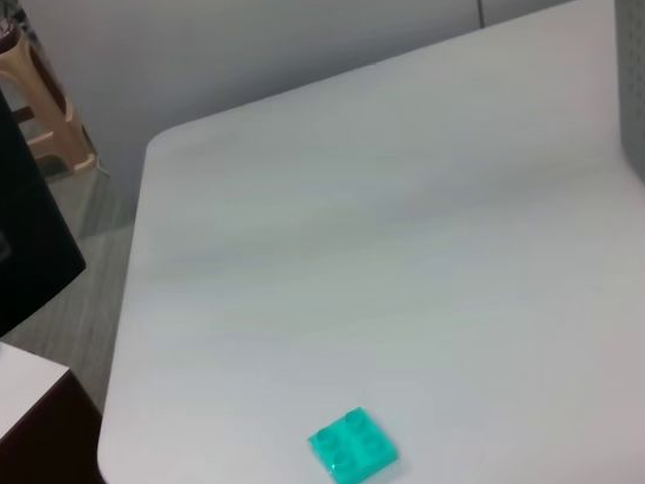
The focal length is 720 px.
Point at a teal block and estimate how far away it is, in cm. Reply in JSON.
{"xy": [353, 451], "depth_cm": 33.0}
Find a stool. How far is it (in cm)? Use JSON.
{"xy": [32, 91], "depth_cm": 230.7}
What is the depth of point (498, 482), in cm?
30.8
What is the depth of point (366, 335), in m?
0.398
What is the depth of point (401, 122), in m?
0.561
